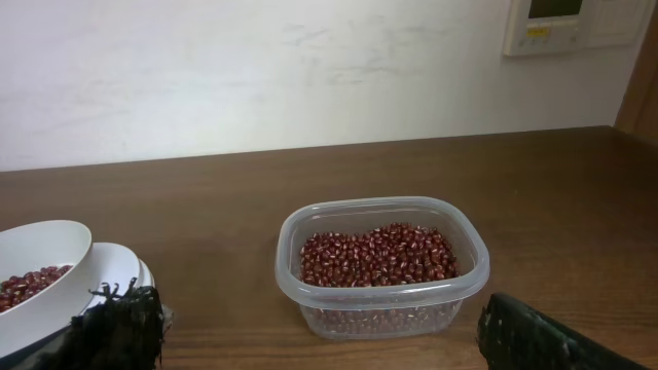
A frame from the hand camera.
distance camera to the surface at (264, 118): 59.8 centimetres
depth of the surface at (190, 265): 36.5 centimetres
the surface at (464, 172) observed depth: 51.1 centimetres
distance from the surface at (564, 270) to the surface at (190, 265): 38.4 centimetres
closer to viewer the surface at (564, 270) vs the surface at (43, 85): The surface at (564, 270)
